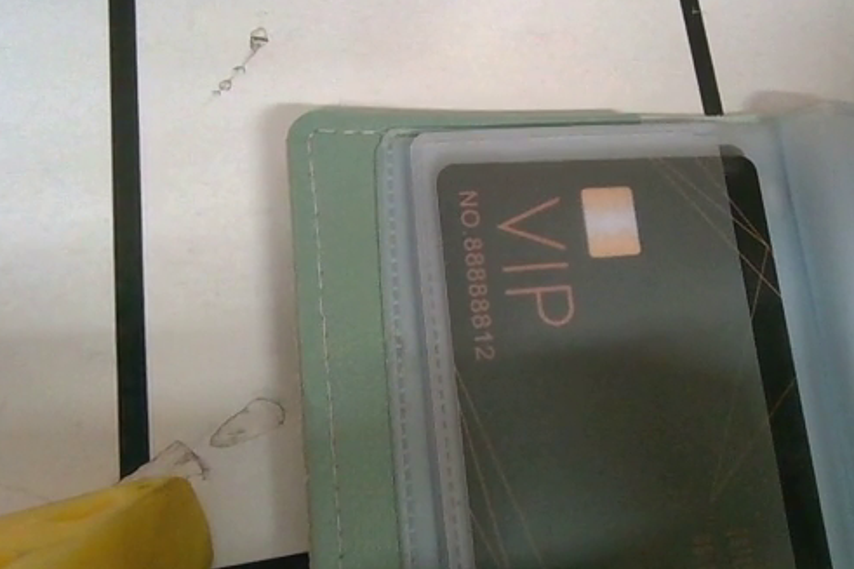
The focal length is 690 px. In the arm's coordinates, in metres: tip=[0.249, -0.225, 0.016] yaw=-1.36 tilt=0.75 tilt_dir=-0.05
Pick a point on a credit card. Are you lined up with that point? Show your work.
Credit card: at (633, 542)
Going straight down, the gripper lands at: (532, 513)
Offset right in the image ≈ 0.014 m
Offset up in the image ≈ -0.004 m
Image right, in the arm's axes = (cos(yaw), sin(yaw)) = (cos(-1.36), sin(-1.36)) = (0.209, -0.978)
Image up, in the arm's axes = (-sin(yaw), cos(yaw)) = (0.978, 0.209)
Move = offset right × image right + offset up × image up = 0.014 × (0.209, -0.978) + (-0.004) × (0.978, 0.209) = (-0.001, -0.015) m
Goal = tip + move = (0.249, -0.225) + (-0.001, -0.015) = (0.248, -0.240) m
Length of the move = √((-0.001)² + (-0.015)²) = 0.015 m
Lined up (within 0.02 m)? 0.015 < 0.02, so yes
